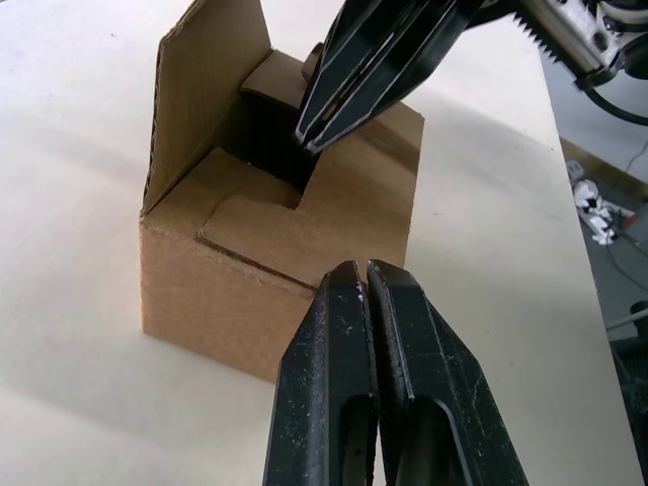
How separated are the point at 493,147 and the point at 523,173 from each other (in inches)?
1.12

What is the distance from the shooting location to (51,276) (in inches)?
5.20

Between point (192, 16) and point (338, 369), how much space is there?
75 mm

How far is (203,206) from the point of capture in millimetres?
98

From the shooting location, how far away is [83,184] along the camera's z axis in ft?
0.518

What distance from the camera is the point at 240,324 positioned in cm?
11.0

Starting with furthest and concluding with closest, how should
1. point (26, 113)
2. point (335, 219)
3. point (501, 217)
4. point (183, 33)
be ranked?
point (501, 217) → point (26, 113) → point (335, 219) → point (183, 33)

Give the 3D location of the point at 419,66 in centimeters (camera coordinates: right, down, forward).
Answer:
(2.6, -4.7, 10.7)

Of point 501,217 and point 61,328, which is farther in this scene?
point 501,217

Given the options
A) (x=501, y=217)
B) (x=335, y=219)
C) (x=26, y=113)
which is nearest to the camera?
(x=335, y=219)

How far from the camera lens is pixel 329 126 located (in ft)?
0.340

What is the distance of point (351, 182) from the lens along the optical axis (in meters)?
0.121

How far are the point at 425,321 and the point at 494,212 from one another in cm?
19.4

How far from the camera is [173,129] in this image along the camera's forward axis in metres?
0.090

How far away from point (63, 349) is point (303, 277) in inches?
3.21

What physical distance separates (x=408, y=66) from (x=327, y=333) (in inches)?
3.01

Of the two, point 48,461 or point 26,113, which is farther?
point 26,113

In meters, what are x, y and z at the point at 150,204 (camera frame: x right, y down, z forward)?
(-0.040, -0.009, 0.091)

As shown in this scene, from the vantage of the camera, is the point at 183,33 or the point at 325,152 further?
the point at 325,152

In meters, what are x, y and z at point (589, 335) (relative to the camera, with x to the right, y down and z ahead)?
(0.136, 0.048, 0.201)

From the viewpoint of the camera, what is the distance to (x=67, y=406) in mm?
112

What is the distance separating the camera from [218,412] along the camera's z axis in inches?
4.80
